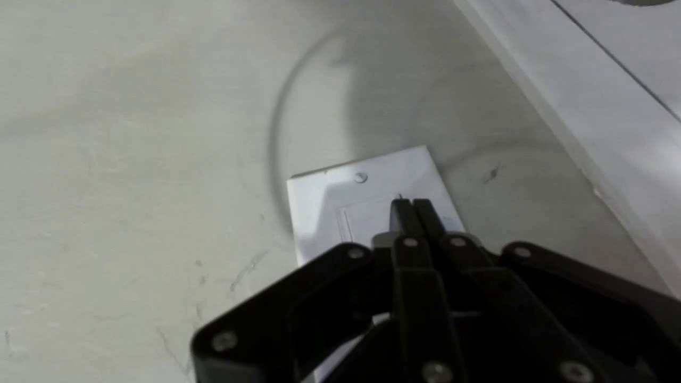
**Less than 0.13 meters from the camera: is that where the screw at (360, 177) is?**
nope

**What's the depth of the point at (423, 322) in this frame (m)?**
Depth: 0.085 meters.

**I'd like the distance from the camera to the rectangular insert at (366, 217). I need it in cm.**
Maybe 22.2 centimeters.

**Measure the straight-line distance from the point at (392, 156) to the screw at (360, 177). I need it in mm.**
Somewhere around 24 millimeters.

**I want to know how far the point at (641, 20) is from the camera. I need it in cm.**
The depth is 26.8 centimeters.

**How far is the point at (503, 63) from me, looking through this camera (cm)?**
Estimated at 26.5 centimeters.

